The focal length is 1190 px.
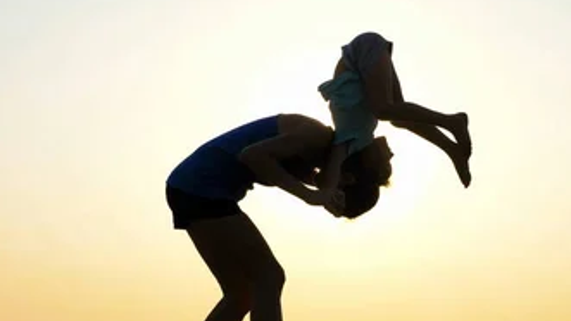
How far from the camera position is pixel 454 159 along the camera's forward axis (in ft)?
21.7

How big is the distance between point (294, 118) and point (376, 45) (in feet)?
2.01

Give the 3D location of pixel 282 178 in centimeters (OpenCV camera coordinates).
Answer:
(-2, 10, 641)

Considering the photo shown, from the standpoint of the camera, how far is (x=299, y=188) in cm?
634

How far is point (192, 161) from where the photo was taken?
6.75m

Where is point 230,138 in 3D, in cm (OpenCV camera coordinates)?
(-31, -12, 673)

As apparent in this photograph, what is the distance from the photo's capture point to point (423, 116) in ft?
21.5

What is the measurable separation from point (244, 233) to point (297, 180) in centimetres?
50

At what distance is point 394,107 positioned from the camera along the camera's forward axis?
6513mm

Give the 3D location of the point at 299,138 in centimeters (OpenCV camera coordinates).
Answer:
(8, -12, 649)

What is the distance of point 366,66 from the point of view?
6.51 meters

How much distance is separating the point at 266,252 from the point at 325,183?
56cm

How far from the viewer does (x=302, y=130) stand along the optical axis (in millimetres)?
6540

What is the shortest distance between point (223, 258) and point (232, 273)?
4.8 inches

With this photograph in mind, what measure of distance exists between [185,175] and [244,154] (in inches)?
17.7

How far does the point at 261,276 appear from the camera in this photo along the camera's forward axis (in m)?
6.62

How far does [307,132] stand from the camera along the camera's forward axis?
21.4ft

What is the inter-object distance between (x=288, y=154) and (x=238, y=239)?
59 centimetres
